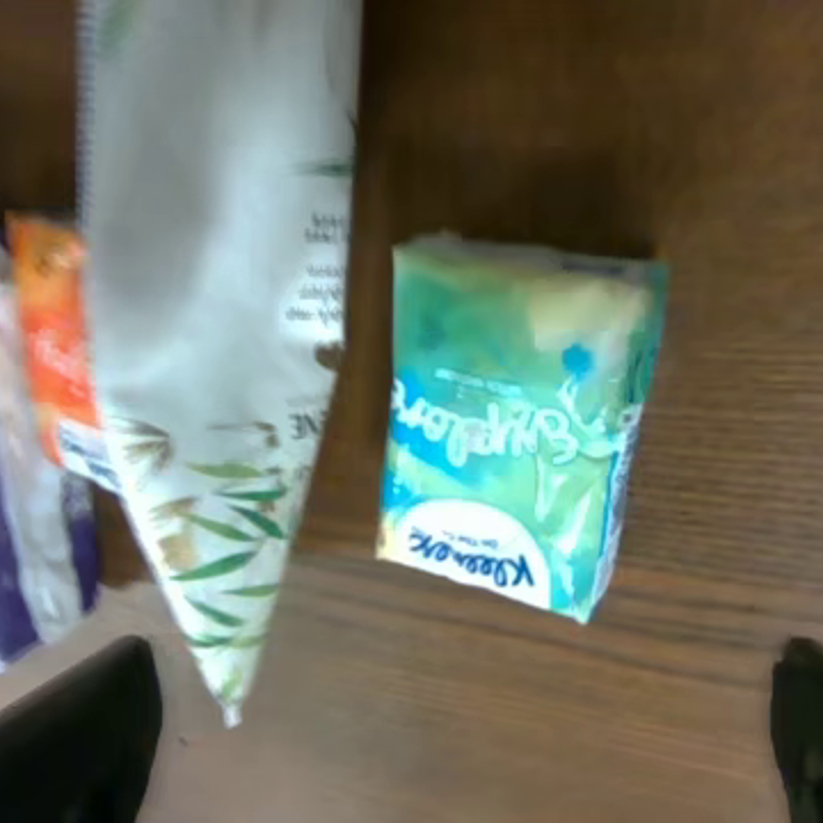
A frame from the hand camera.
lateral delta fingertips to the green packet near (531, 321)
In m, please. right by 0.015 m
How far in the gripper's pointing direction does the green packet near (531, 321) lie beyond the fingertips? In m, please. 0.068 m
